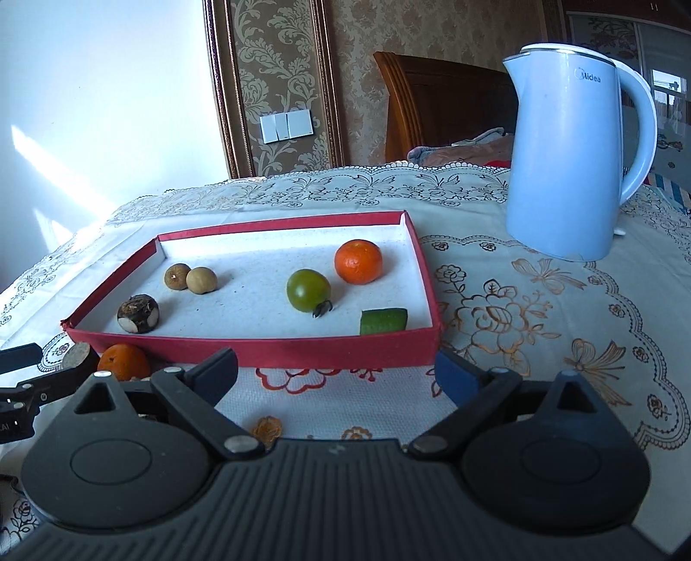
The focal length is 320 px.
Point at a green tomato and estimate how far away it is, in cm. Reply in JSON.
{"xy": [308, 289], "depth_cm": 24.3}
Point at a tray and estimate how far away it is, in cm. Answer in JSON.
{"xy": [250, 316], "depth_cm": 26.3}
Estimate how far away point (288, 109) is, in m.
0.933
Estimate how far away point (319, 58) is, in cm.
90.9
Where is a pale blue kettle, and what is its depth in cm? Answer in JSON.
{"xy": [567, 187], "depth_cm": 25.9}
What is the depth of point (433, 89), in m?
1.142
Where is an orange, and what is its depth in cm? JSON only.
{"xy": [358, 263], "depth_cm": 26.9}
